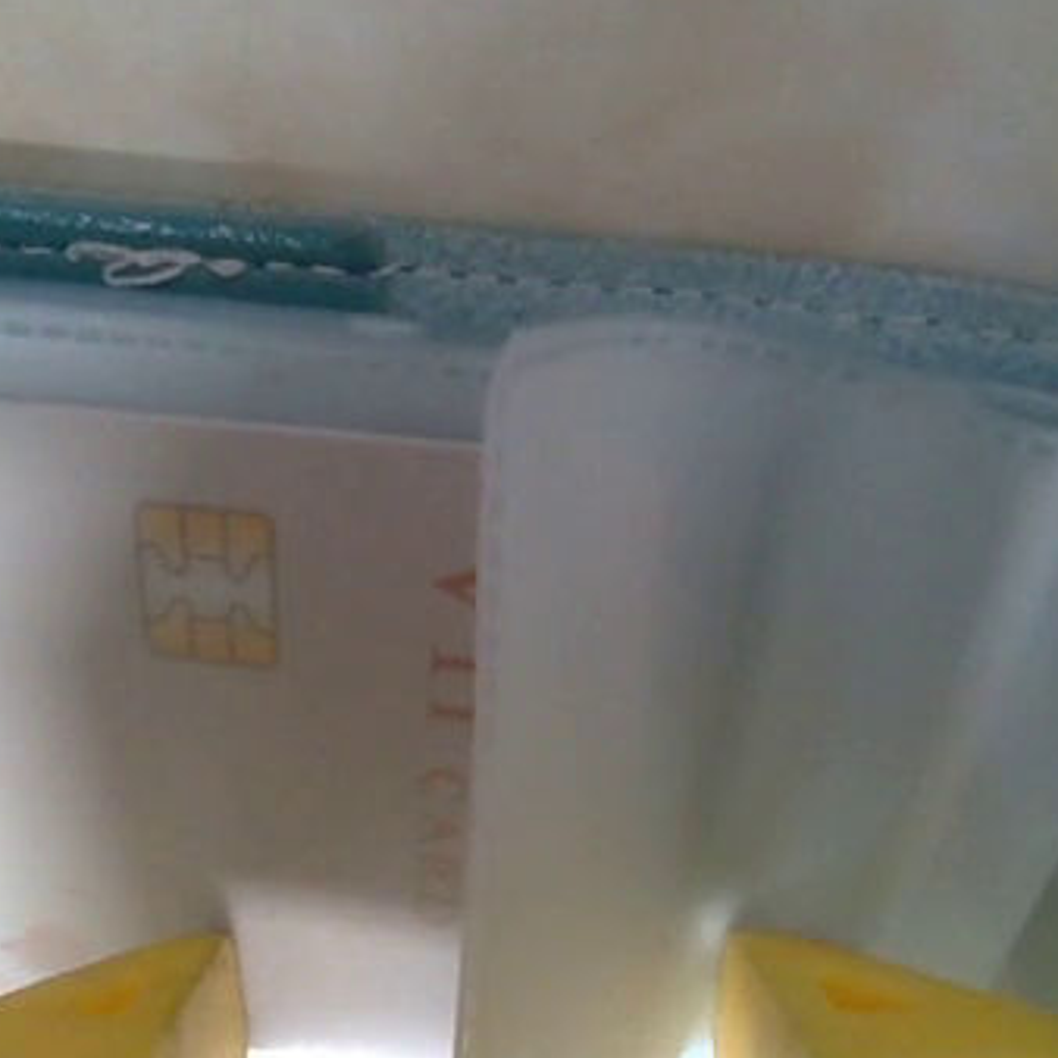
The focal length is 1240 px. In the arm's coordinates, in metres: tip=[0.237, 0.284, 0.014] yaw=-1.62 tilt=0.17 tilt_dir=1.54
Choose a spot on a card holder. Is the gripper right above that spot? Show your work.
Card holder: at (965, 630)
Where the gripper would land: (488, 974)
Offset right in the picture ≈ 0.031 m
Offset up in the picture ≈ 0.032 m
Picture right, in the arm's axes = (cos(yaw), sin(yaw)) = (cos(-1.62), sin(-1.62)) = (-0.049, -0.999)
Picture up, in the arm's axes = (-sin(yaw), cos(yaw)) = (0.999, -0.049)
Move = offset right × picture right + offset up × picture up = 0.031 × (-0.049, -0.999) + 0.032 × (0.999, -0.049) = (0.030, -0.033) m
Goal = tip + move = (0.237, 0.284) + (0.030, -0.033) = (0.267, 0.251) m
Length of the move = √(0.030² + (-0.033)²) = 0.045 m
Lined up (within 0.02 m)? 0.045 ≥ 0.02, so no
